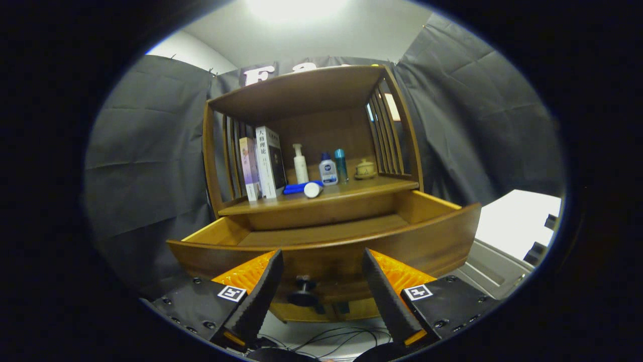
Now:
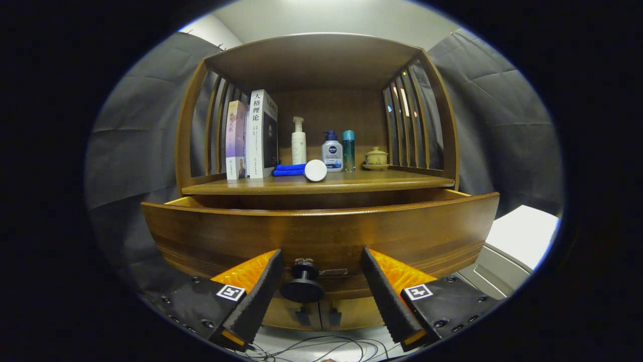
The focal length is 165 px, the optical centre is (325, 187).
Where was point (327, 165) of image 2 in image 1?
[324, 181]
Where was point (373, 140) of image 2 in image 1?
[363, 151]
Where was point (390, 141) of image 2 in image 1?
[376, 151]
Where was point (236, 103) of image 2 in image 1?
[245, 140]
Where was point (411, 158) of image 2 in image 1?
[392, 165]
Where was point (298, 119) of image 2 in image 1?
[297, 146]
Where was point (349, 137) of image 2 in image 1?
[340, 154]
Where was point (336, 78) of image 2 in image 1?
[321, 104]
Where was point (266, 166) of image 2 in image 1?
[277, 187]
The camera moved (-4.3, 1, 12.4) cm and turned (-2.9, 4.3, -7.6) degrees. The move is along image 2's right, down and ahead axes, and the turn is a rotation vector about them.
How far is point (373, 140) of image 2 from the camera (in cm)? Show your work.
In image 1: (363, 151)
Lens distortion: too large to triangulate
Estimated depth ≈ 57.6 cm
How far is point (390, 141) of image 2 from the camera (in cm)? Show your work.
In image 1: (376, 151)
Lens distortion: too large to triangulate
Estimated depth ≈ 55.0 cm
